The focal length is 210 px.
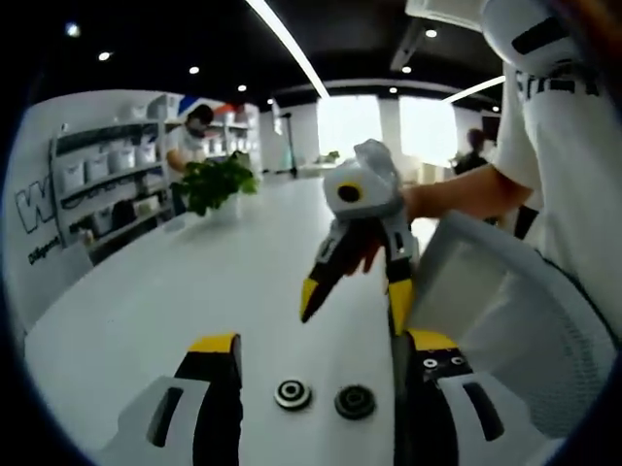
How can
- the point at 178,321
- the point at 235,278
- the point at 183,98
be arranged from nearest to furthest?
the point at 178,321 < the point at 235,278 < the point at 183,98

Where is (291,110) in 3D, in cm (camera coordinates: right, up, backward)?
(-67.0, 322.6, -444.1)

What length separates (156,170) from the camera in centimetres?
207.0

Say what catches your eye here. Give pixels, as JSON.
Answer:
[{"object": "person", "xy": [199, 136]}]

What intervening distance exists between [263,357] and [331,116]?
5.141 m

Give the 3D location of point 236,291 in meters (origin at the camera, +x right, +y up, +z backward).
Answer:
(-0.169, -0.110, -0.398)

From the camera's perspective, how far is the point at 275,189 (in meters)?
1.524

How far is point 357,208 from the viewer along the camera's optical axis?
21.8 cm

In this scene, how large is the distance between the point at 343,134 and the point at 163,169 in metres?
3.936

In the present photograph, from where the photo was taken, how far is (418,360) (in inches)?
2.73

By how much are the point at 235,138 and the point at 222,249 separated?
12.063 ft

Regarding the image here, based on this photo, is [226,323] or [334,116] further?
[334,116]

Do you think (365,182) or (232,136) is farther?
(232,136)

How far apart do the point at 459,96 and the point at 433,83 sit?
3.279ft

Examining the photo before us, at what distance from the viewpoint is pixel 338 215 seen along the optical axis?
23.8cm

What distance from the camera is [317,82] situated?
3211mm

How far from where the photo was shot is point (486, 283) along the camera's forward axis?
0.169 m

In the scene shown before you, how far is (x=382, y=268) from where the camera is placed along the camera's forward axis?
437 mm
